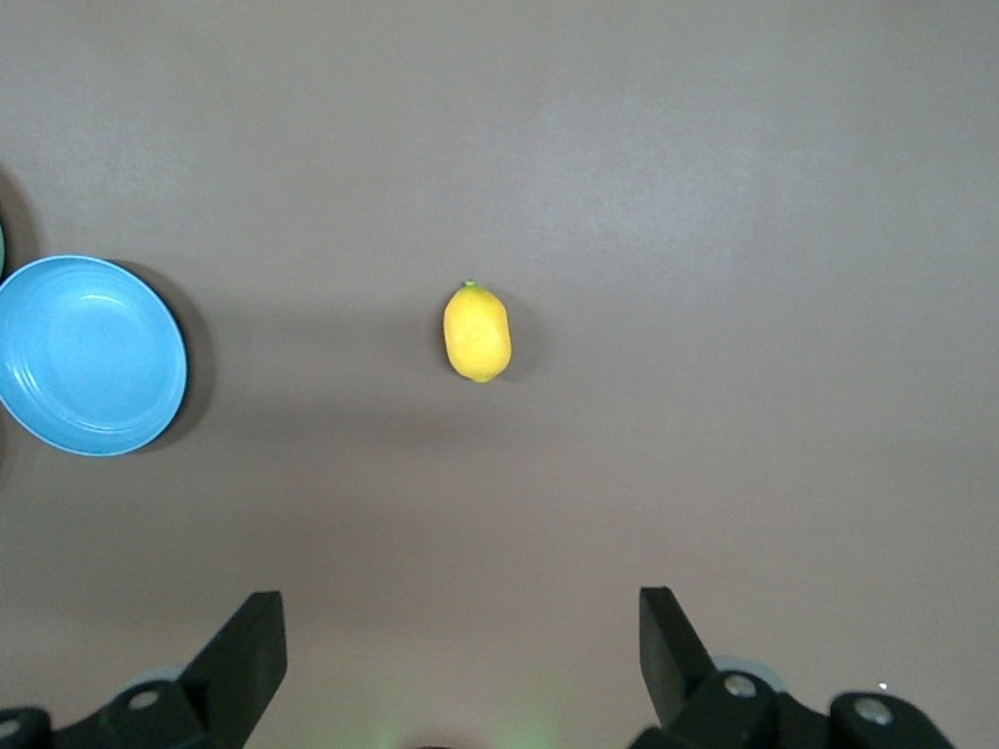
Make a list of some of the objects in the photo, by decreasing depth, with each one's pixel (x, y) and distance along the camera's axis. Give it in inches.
- blue plate: [94, 362]; 23.6 in
- yellow lemon: [475, 323]; 21.0 in

